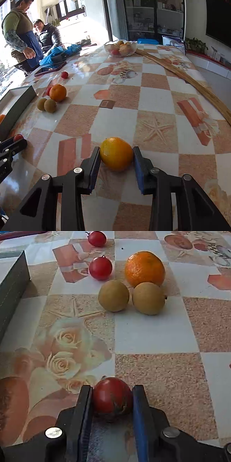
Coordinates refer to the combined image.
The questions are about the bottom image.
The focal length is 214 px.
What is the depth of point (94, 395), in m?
0.111
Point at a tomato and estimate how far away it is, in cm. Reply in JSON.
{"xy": [112, 402], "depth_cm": 10.5}
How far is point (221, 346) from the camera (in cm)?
15.2
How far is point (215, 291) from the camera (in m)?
0.198
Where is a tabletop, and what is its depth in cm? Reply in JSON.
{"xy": [151, 341], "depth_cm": 15.6}
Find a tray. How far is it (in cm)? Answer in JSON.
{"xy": [2, 307], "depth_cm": 15.3}
